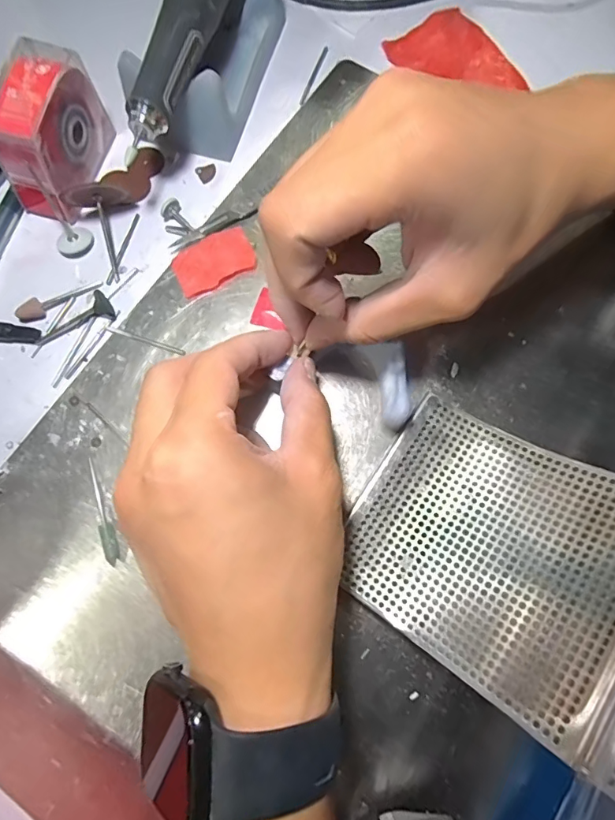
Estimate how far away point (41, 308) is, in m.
0.239
